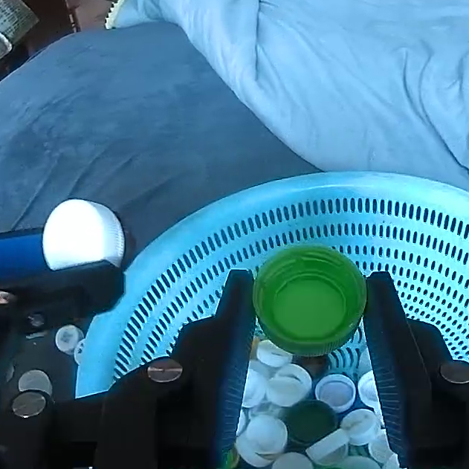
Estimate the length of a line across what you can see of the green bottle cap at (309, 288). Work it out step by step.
True size: about 3.2 cm
Edge pixels: (309, 244), (309, 357)
Size in the image = 357 - 244 = 113 px
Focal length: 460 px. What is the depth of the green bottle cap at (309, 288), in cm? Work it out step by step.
Depth = focal length * true size / size in the image = 460 * 3.2 / 113 = 13.0 cm
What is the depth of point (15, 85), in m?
1.05
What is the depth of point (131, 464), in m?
0.05
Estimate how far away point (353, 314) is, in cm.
11.7
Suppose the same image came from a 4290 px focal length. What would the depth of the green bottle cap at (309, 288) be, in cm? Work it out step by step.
Depth = focal length * true size / size in the image = 4290 * 3.2 / 113 = 121.5 cm
